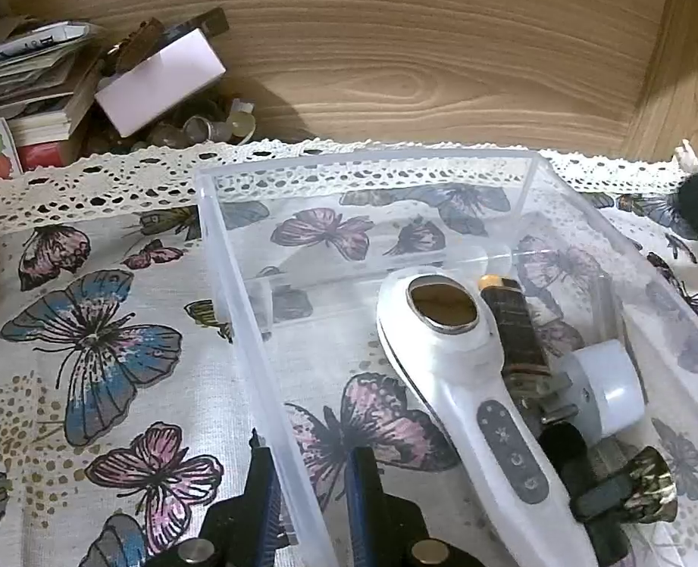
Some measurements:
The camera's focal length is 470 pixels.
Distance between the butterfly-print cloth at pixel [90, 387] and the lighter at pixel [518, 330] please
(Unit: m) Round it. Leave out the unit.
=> 0.19
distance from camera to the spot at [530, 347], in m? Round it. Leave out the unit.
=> 0.19
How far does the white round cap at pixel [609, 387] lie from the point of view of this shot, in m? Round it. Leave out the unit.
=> 0.16
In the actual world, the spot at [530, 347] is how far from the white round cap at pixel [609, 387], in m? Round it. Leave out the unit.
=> 0.04
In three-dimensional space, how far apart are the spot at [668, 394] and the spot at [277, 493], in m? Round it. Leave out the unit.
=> 0.16
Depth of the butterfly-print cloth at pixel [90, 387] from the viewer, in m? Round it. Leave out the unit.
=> 0.17
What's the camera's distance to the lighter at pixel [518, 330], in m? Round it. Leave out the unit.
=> 0.19
